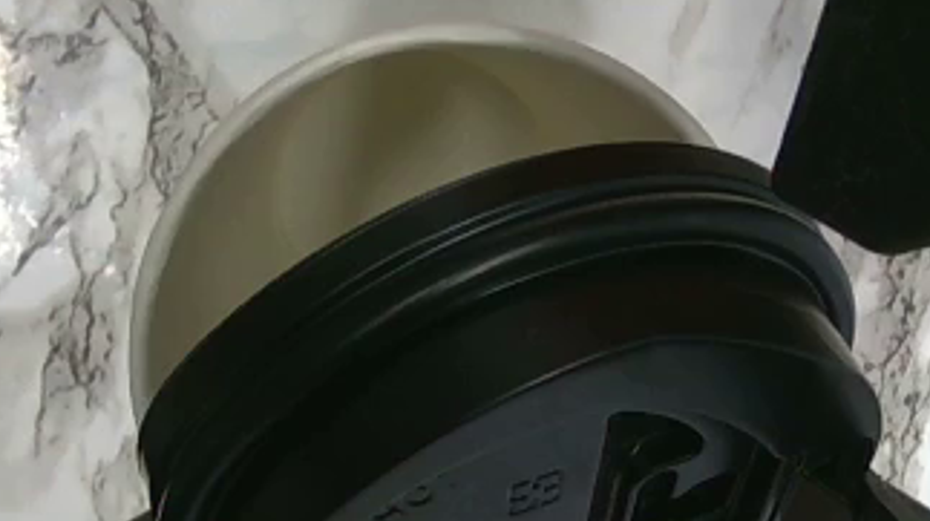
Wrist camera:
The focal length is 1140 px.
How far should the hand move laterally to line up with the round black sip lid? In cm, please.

The sideways correction needed to align the end effector with the round black sip lid is 0.4 cm to the left.

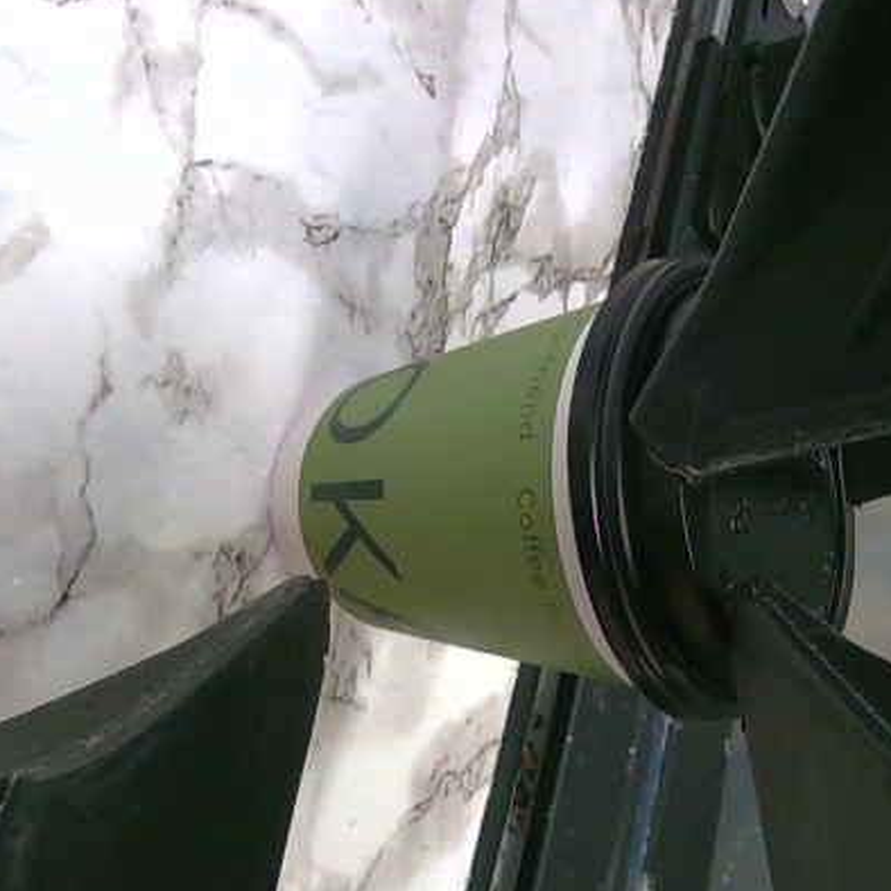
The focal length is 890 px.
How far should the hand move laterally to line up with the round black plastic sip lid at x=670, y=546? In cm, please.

The sideways correction needed to align the end effector with the round black plastic sip lid at x=670, y=546 is 2.4 cm to the right.

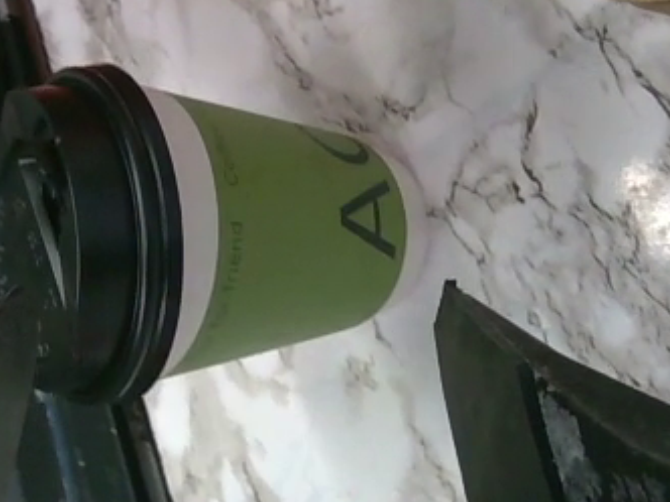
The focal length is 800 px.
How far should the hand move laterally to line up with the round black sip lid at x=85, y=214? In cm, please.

The sideways correction needed to align the end effector with the round black sip lid at x=85, y=214 is 3.4 cm to the left.

